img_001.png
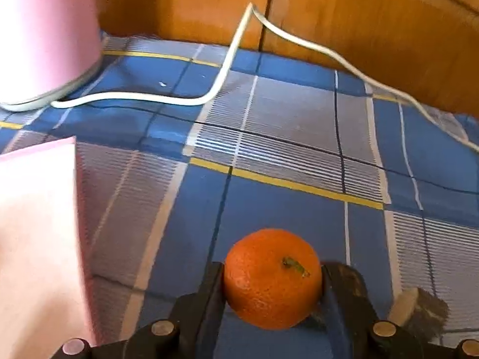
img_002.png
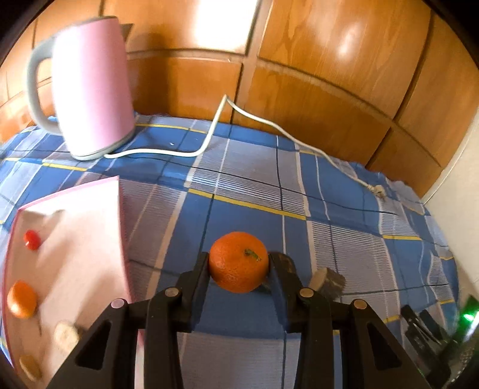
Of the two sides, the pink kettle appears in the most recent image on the left.
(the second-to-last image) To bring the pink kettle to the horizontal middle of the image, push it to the right.
